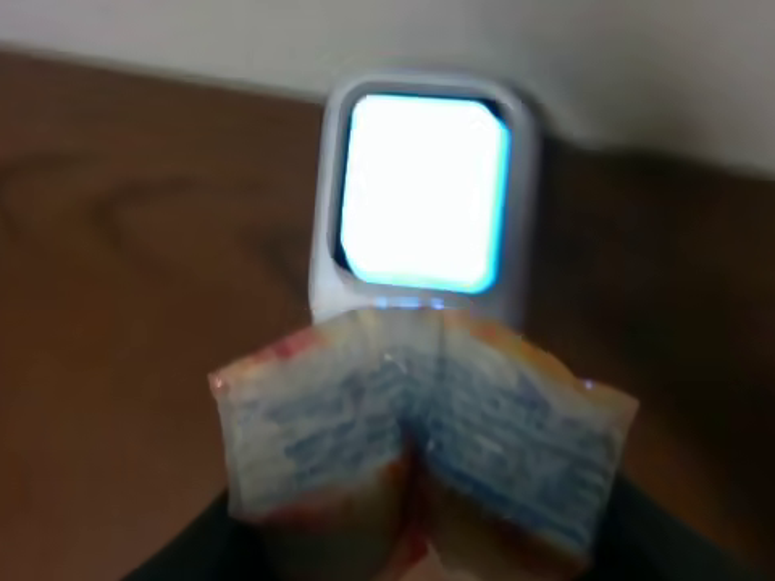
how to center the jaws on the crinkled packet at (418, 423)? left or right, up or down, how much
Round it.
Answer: Right by 0 centimeters, up by 2 centimeters
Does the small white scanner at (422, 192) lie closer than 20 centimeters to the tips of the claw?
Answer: Yes
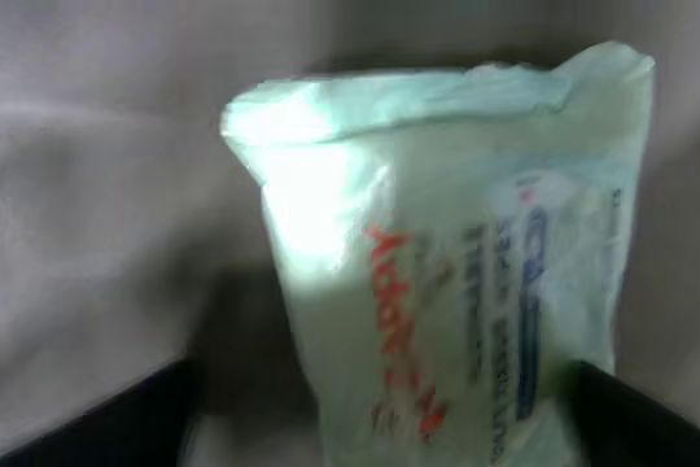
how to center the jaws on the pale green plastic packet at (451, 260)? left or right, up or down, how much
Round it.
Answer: Right by 1 centimeter, up by 4 centimeters
